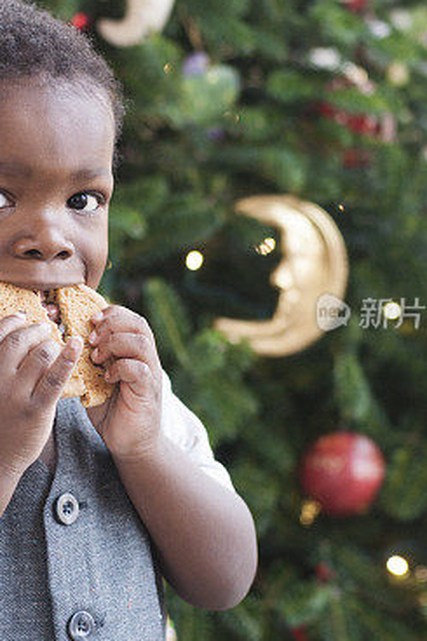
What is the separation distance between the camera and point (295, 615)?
5.18 ft

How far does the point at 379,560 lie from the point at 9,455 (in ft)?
3.77

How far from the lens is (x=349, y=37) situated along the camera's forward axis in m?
1.71

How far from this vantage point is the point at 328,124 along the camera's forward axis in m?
1.72

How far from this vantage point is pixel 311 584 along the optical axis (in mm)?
1637

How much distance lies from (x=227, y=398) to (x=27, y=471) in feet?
2.27

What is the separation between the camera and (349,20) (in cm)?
172

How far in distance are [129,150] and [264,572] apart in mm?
591

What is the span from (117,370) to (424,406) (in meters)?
1.09

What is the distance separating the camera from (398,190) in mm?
1705

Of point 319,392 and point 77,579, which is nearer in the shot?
point 77,579

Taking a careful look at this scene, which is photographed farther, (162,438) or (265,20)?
(265,20)

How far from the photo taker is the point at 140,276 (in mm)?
1654

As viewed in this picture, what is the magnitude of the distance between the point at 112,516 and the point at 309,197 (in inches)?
35.3

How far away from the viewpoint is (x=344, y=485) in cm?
165

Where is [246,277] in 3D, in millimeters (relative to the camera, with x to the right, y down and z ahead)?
(43, -56, 1689)

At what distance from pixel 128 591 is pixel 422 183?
1086 millimetres

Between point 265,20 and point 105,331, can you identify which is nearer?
point 105,331

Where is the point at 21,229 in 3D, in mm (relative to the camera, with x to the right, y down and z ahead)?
(-114, -54, 751)

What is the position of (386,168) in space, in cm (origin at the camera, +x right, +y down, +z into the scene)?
(23, -21, 174)

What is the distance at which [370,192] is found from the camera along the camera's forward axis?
68.1 inches
